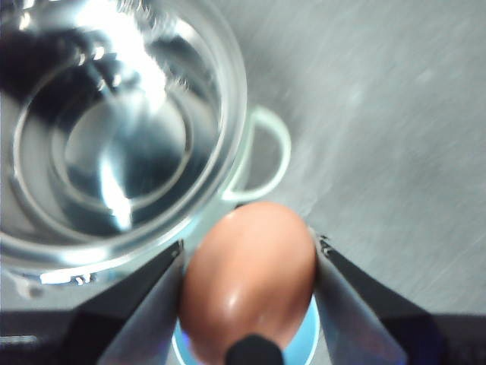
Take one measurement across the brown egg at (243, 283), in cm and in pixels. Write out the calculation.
Physical size ≈ 4.2 cm
Edge pixels: (185, 274), (311, 294)
Size in pixels = sqrt((311 - 185)^2 + (294 - 274)^2) = 128 px
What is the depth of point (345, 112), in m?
0.380
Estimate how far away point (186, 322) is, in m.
0.105
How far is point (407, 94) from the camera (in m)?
0.385
